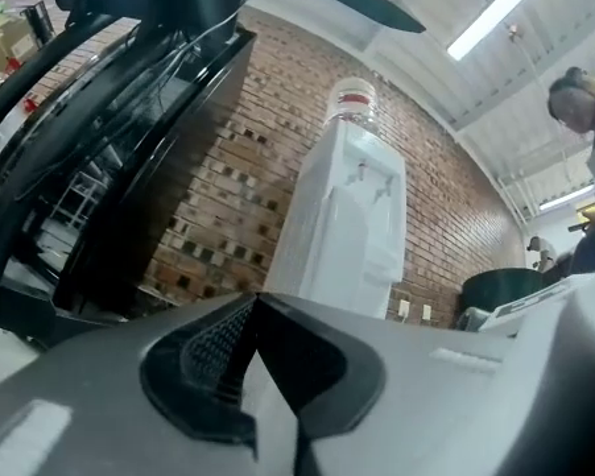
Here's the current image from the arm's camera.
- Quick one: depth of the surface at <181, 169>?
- approximately 47.7cm
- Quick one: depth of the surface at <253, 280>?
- approximately 75.8cm
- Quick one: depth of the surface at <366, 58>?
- approximately 155.4cm
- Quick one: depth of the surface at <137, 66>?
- approximately 16.5cm
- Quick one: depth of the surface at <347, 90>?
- approximately 73.7cm
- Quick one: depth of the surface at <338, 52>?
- approximately 137.4cm
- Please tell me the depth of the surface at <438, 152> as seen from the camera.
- approximately 170.8cm
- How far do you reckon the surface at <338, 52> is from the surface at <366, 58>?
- approximately 40.4cm
